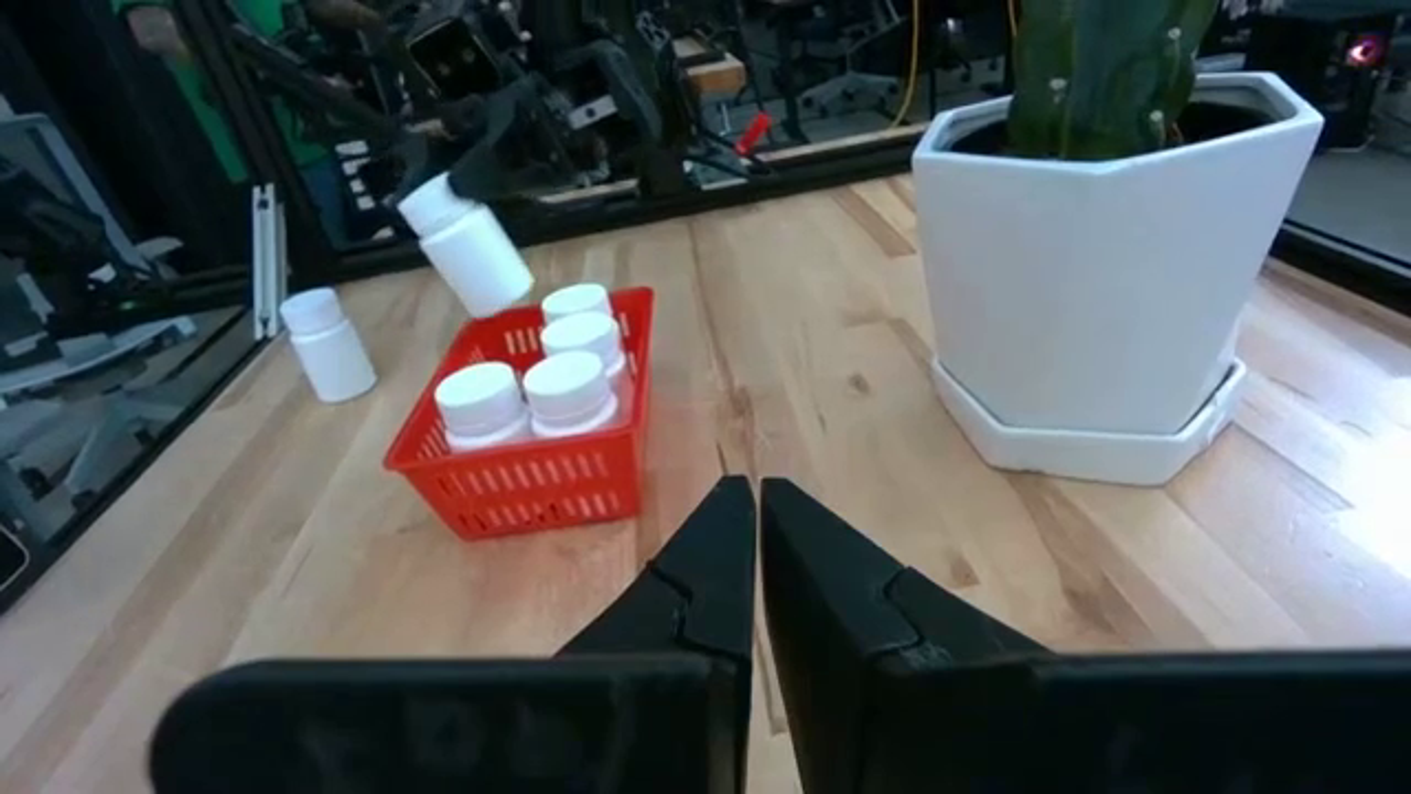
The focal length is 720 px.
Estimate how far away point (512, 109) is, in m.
0.374
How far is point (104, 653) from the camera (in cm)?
31.9
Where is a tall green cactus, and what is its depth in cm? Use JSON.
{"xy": [1105, 51], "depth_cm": 24.4}
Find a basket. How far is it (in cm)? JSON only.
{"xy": [525, 486], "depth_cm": 31.5}
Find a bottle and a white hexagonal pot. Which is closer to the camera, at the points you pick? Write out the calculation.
Bottle: at (325, 340), depth ≈ 47.3 cm
White hexagonal pot: at (1094, 256), depth ≈ 24.5 cm
Depths: 24.5 < 47.3
Closer to the camera: white hexagonal pot
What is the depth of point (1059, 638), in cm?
24.3
